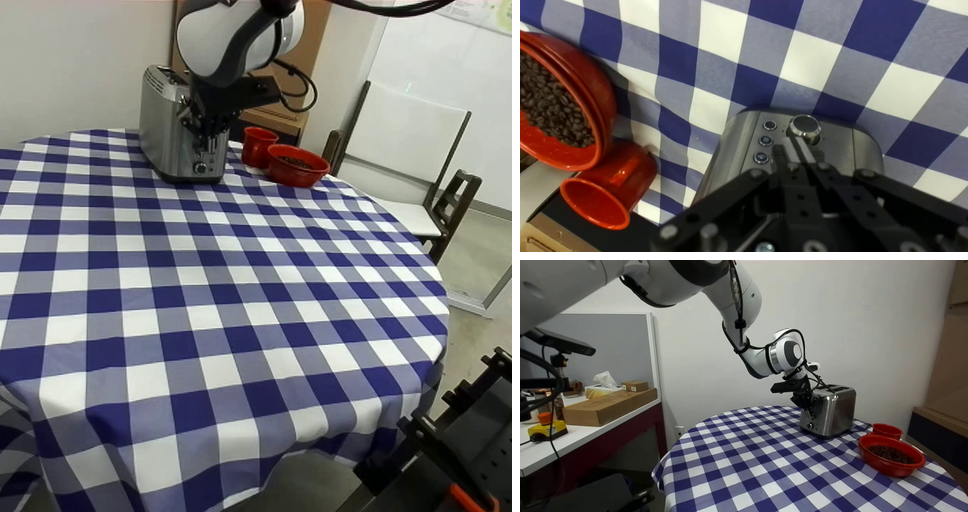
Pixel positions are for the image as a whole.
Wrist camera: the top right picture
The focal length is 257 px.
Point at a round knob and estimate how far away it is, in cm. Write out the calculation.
Pixel: (805, 127)
Edge pixels: (789, 122), (821, 134)
Apparent span = √((821 − 789)² + (134 − 122)²) = 34 px
Real span ≈ 2.5 cm
Distance from the camera = focal length × real span / apparent span = 257 × 2.5 / 34 = 18.9 cm
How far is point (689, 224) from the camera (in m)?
0.090
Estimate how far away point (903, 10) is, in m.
0.181
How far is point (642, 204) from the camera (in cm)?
43.4
